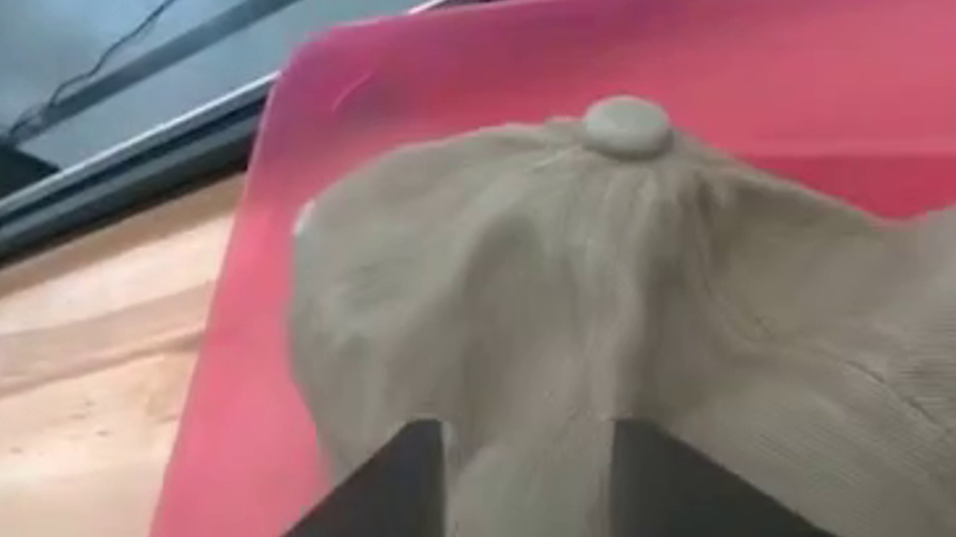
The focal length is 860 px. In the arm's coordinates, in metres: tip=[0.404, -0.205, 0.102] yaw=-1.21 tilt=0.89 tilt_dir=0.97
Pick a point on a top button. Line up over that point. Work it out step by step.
Top button: at (625, 122)
Spot straight below the gripper: (580, 470)
Gap right in the picture ≈ 0.005 m
Gap up in the picture ≈ 0.061 m
Picture right, in the arm's axes = (cos(yaw), sin(yaw)) = (cos(-1.21), sin(-1.21)) = (0.353, -0.936)
Picture up, in the arm's axes = (-sin(yaw), cos(yaw)) = (0.936, 0.353)
Move = gap right · picture right + gap up · picture up = 0.005 · (0.353, -0.936) + 0.061 · (0.936, 0.353) = (0.059, 0.017) m
New position = tip + move = (0.404, -0.205) + (0.059, 0.017) = (0.463, -0.188) m
Length of the move = √(0.059² + 0.017²) = 0.061 m
Lined up to begin with (within 0.02 m)? 0.061 ≥ 0.02, so no
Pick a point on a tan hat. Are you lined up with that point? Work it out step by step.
Tan hat: at (567, 277)
Spot straight below the gripper: (580, 470)
Gap right in the picture ≈ -0.002 m
Gap up in the picture ≈ 0.031 m
Picture right, in the arm's axes = (cos(yaw), sin(yaw)) = (cos(-1.21), sin(-1.21)) = (0.353, -0.936)
Picture up, in the arm's axes = (-sin(yaw), cos(yaw)) = (0.936, 0.353)
Move = gap right · picture right + gap up · picture up = -0.002 · (0.353, -0.936) + 0.031 · (0.936, 0.353) = (0.028, 0.013) m
New position = tip + move = (0.404, -0.205) + (0.028, 0.013) = (0.432, -0.192) m
Length of the move = √(0.028² + 0.013²) = 0.031 m
Lined up (within 0.02 m)? 0.031 ≥ 0.02, so no
